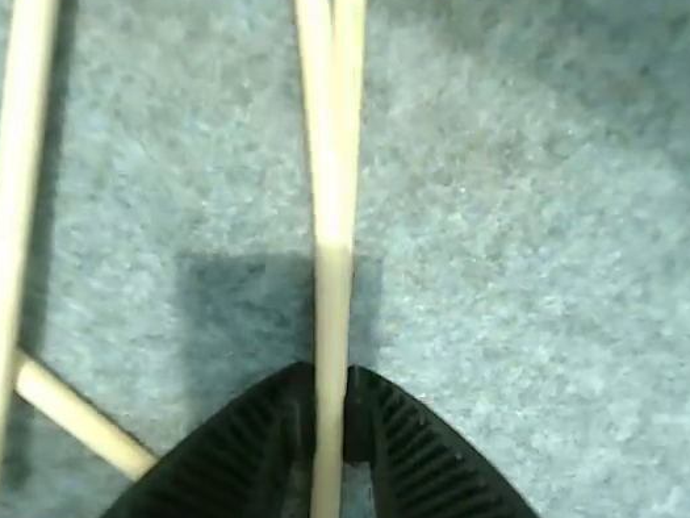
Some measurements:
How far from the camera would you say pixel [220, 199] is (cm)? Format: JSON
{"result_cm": 12.8}

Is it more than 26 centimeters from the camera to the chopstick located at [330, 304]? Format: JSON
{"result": false}

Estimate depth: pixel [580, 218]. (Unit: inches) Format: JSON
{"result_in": 5.3}

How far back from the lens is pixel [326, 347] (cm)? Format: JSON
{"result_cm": 12.1}

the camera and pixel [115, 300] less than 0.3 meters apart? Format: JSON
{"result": true}

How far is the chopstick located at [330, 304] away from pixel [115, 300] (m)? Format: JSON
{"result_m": 0.050}

